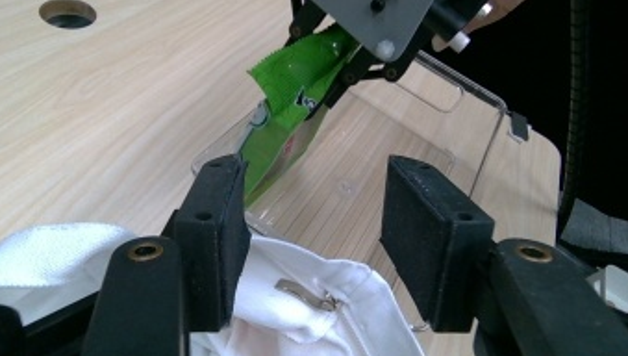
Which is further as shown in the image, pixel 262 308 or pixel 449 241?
pixel 262 308

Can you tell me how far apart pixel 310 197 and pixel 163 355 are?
0.288 meters

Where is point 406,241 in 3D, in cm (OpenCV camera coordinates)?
(2.2, 1.6, 9.9)

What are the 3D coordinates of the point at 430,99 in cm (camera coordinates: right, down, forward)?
(13.6, -9.2, 48.4)

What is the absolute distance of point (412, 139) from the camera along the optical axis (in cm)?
42.9

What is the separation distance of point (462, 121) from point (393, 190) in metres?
0.407

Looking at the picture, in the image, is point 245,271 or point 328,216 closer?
point 245,271

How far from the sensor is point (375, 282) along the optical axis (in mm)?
189

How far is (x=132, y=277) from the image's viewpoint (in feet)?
0.212

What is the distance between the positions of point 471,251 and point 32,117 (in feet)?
1.090

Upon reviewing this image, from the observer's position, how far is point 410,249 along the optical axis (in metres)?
0.097

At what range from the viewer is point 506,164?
1.501 feet

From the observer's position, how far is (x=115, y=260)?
6.9cm

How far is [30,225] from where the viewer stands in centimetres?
24.8

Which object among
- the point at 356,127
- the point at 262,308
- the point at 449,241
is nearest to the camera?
the point at 449,241

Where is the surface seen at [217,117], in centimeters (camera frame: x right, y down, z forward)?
(-8.7, -5.4, 35.8)

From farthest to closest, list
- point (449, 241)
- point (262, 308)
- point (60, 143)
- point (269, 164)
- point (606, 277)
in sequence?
1. point (606, 277)
2. point (60, 143)
3. point (269, 164)
4. point (262, 308)
5. point (449, 241)

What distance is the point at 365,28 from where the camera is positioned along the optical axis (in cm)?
17.6

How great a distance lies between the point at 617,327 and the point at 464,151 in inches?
16.04

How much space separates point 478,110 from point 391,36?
0.373m

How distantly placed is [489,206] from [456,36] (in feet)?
0.873

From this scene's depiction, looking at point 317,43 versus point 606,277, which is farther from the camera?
point 606,277

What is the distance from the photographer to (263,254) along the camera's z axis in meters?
0.194
